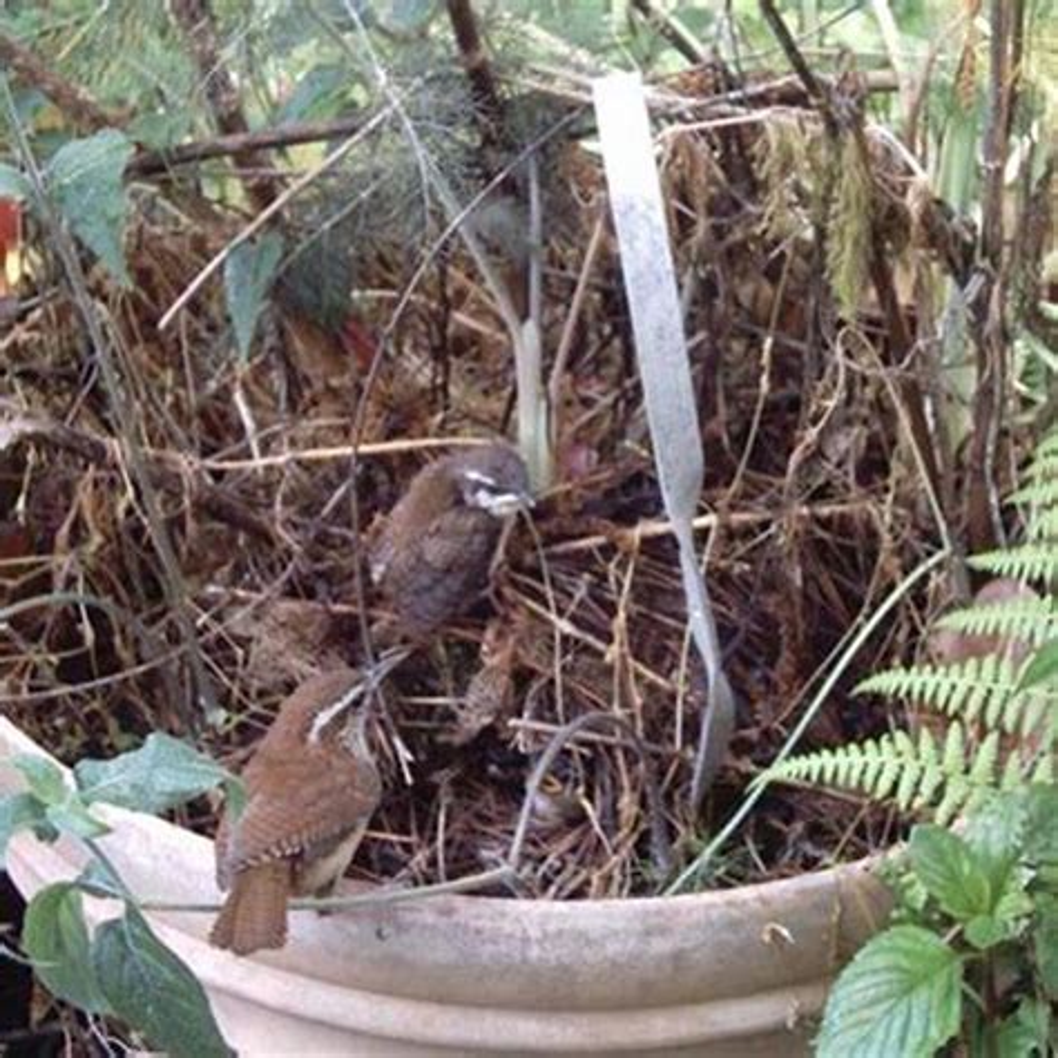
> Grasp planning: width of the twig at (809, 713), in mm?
4 millimeters
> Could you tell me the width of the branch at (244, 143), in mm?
9 millimeters
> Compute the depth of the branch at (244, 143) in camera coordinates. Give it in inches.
57.2 inches
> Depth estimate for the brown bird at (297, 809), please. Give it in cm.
129.2 centimeters
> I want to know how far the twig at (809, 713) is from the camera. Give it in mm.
1384 millimeters
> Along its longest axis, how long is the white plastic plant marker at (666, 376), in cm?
26.5 centimeters
